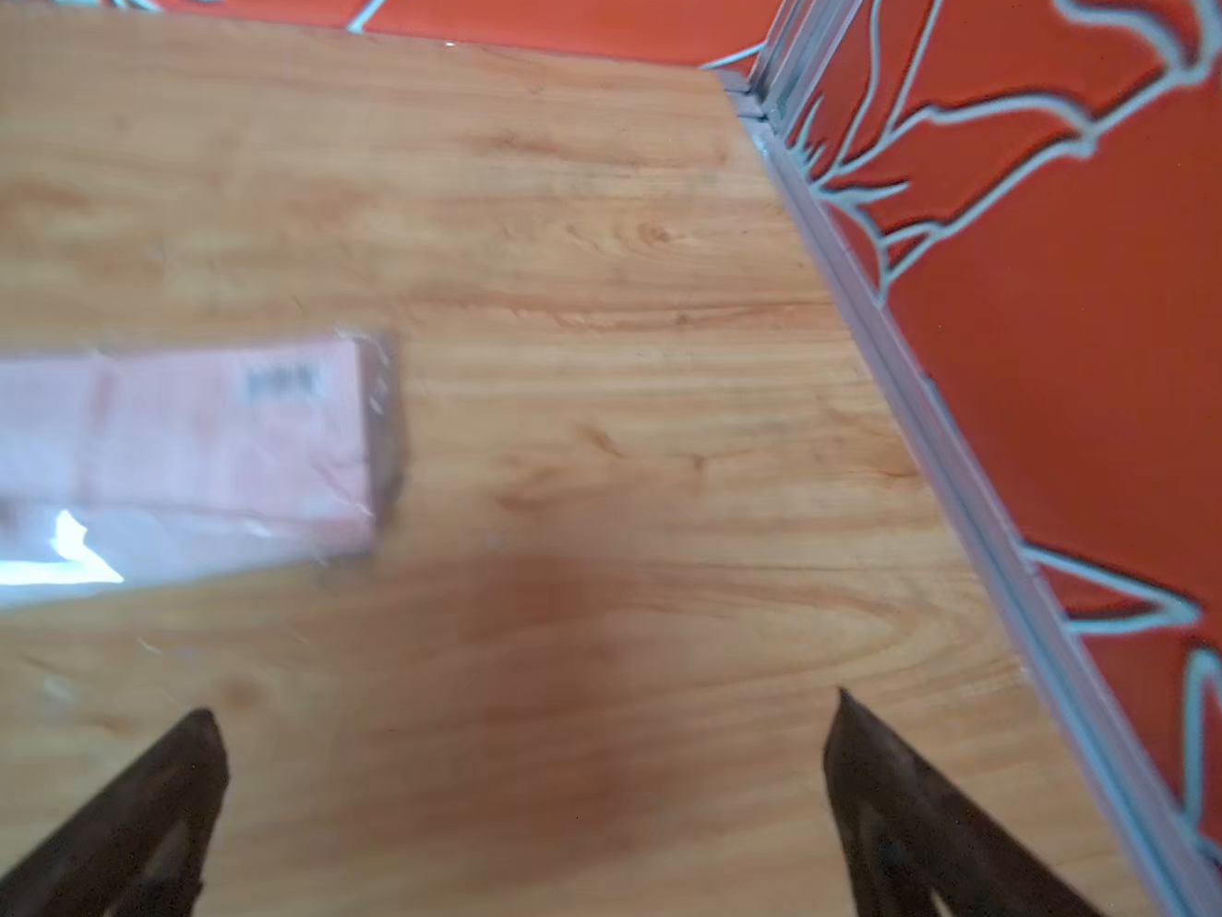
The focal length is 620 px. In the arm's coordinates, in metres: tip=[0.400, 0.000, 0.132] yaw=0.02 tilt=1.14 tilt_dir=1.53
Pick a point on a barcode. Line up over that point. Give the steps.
Barcode: at (272, 382)
Where the gripper would land: (485, 818)
Gap right in the image ≈ -0.086 m
Gap up in the image ≈ 0.125 m
Image right, in the arm's axes = (cos(yaw), sin(yaw)) = (cos(0.02), sin(0.02)) = (1.000, 0.020)
Image up, in the arm's axes = (-sin(yaw), cos(yaw)) = (-0.020, 1.000)
Move = gap right × image right + gap up × image up = -0.086 × (1.000, 0.020) + 0.125 × (-0.020, 1.000) = (-0.088, 0.123) m
Goal = tip + move = (0.400, 0.000) + (-0.088, 0.123) = (0.312, 0.123) m
Distance to move = √((-0.088)² + 0.123²) = 0.151 m
Lined up to begin with (within 0.02 m)? 0.151 ≥ 0.02, so no
